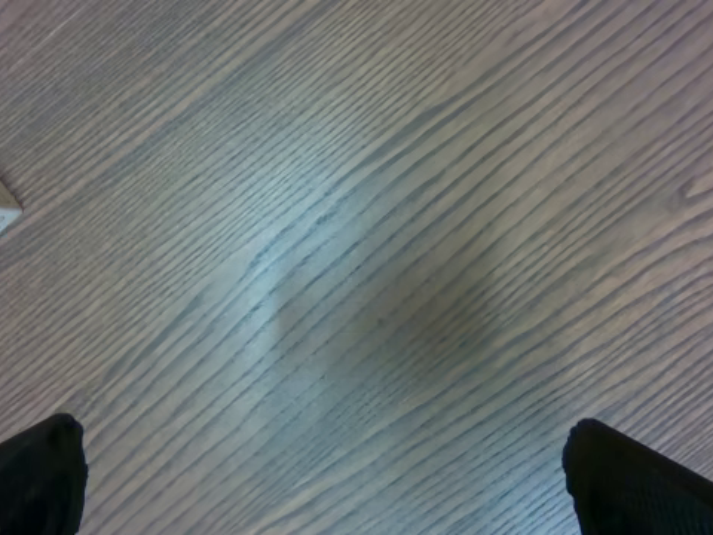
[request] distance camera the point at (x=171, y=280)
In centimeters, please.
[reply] Approximately 26.9 cm.
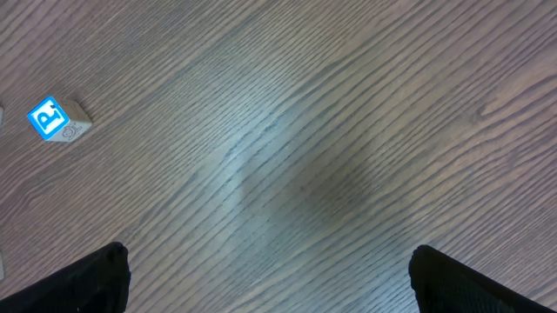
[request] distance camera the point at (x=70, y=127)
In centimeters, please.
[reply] Approximately 25.6 cm.
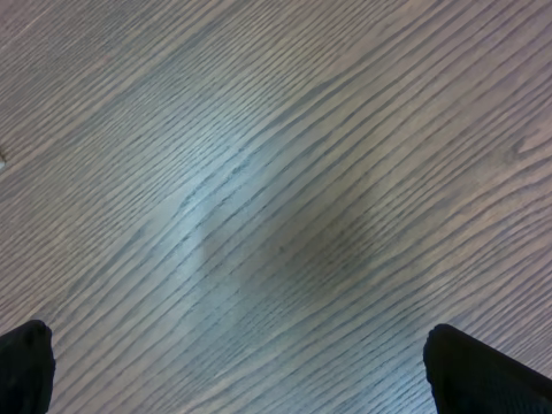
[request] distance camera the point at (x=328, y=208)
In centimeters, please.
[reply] Approximately 26.9 cm.
